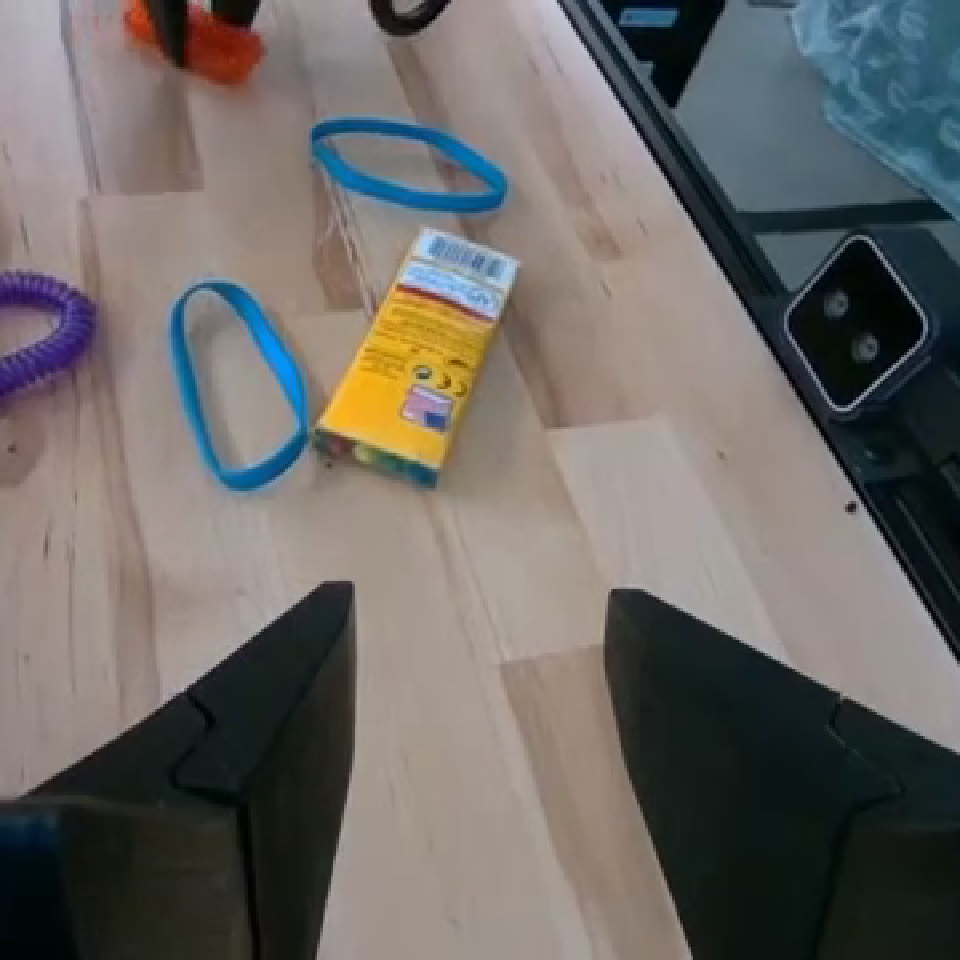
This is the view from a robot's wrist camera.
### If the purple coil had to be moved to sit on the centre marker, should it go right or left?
right

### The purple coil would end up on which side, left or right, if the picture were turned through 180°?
right

